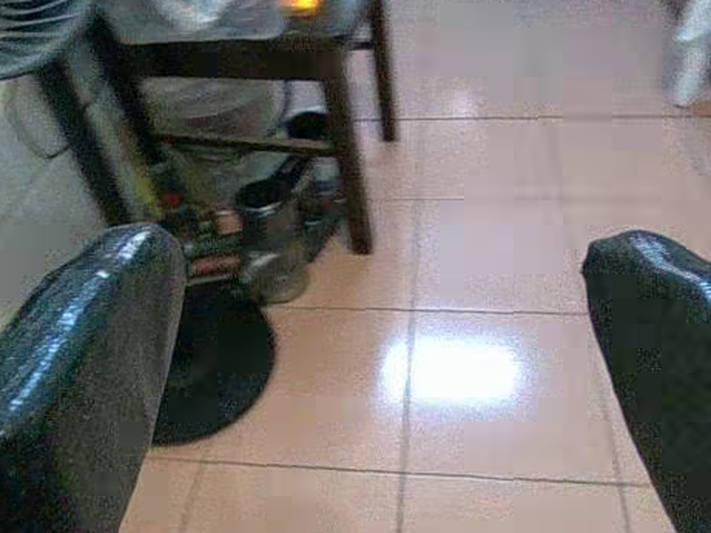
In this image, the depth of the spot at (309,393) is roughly 0.947m.
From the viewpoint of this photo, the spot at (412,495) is 0.832m away.
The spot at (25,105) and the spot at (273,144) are 0.359m apart.
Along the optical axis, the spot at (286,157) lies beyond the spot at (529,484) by 0.224m.
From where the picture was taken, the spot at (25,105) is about 0.893m away.
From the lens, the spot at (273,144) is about 0.983m away.
